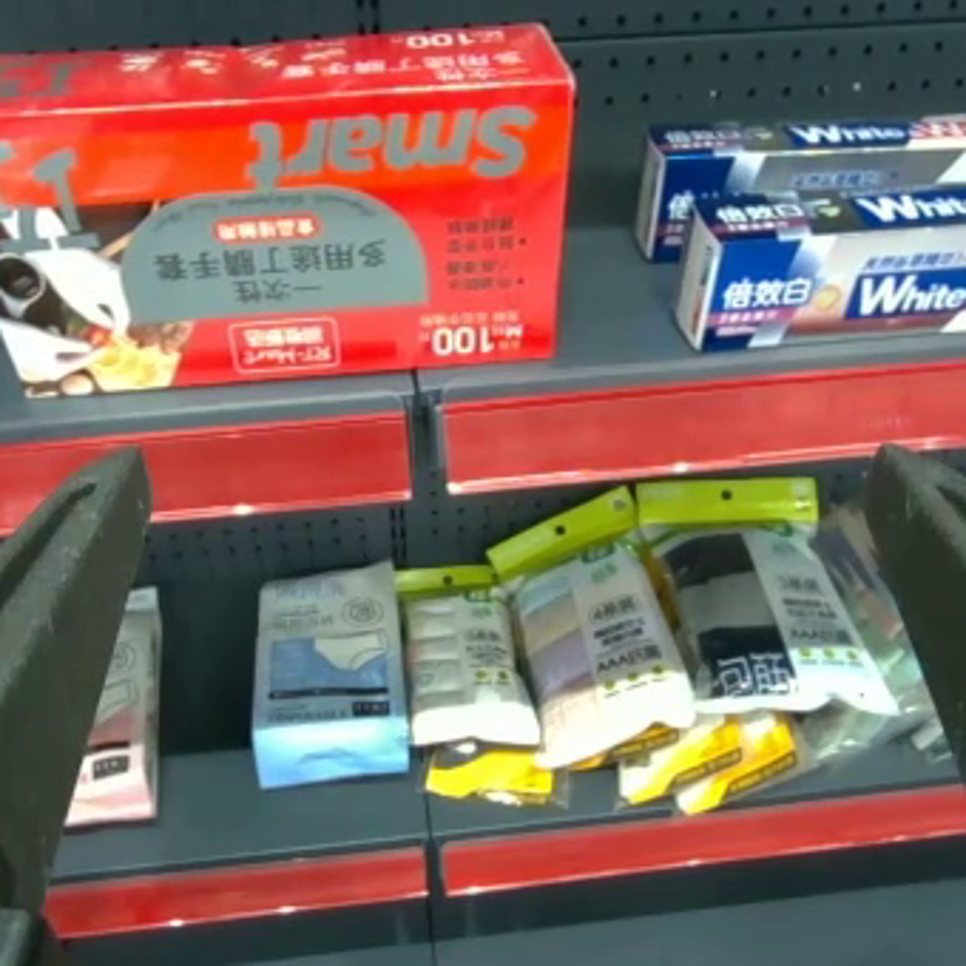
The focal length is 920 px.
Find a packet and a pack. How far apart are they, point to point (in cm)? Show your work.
Packet: pixel (473, 706), depth ≈ 77.0 cm
Pack: pixel (328, 626), depth ≈ 80.4 cm
Gap in the image plane ≈ 13.9 cm
Depth gap = 80.4 - 77.0 = 3.4 cm
Straight-line distance = √(gap in the image plane² + depth gap²) = √(13.9² + 3.4²) = 14.3 cm
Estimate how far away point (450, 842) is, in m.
0.738
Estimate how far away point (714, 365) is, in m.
0.428
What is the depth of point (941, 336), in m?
0.445
